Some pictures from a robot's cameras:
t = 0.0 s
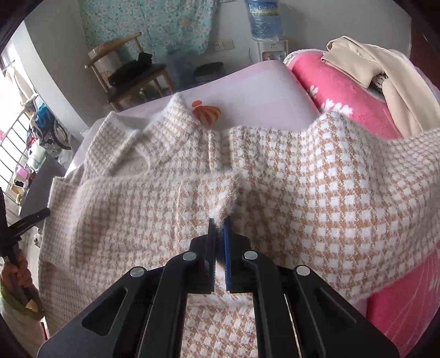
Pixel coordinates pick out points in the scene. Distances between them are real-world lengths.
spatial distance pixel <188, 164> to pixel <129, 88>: 0.87 m
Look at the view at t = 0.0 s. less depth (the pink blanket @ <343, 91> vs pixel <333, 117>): pixel <333, 117>
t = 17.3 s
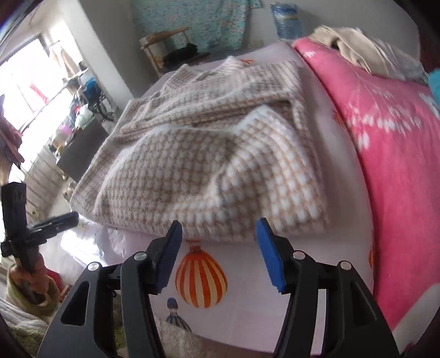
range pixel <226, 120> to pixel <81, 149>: 1.46 m
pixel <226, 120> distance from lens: 0.25 m
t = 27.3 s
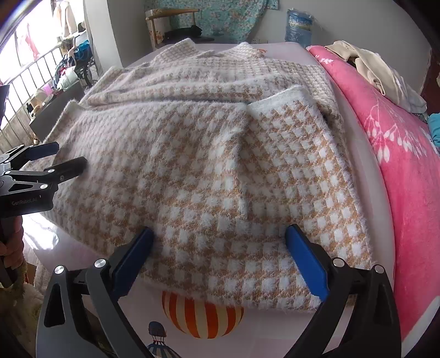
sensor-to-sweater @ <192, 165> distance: 0.13 m
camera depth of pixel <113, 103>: 0.19 m
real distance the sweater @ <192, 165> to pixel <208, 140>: 0.03 m
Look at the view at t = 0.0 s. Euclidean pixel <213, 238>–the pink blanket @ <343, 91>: 0.26 m
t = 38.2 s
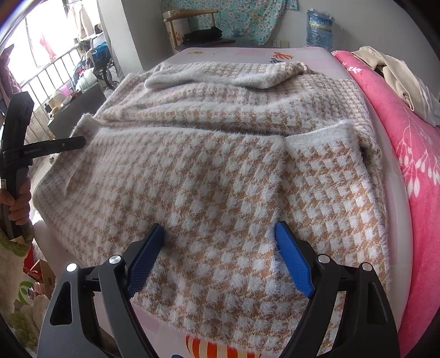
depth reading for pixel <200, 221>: 0.11 m
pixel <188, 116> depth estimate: 0.16 m
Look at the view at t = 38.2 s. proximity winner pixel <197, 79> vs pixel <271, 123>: pixel <271, 123>
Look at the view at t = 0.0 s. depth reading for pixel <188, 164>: 0.20 m
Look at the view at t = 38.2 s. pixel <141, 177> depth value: 0.13 m
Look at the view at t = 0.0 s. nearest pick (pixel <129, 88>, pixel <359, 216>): pixel <359, 216>
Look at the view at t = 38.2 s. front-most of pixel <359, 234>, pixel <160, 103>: pixel <359, 234>
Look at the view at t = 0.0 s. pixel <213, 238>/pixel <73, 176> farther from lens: pixel <73, 176>
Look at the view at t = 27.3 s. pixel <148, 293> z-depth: 0.10 m
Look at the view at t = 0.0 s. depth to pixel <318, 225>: 0.11 m
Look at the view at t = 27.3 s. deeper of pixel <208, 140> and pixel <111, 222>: pixel <208, 140>
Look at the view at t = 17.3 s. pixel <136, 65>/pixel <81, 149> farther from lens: pixel <136, 65>
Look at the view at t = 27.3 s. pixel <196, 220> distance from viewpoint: 0.10 m
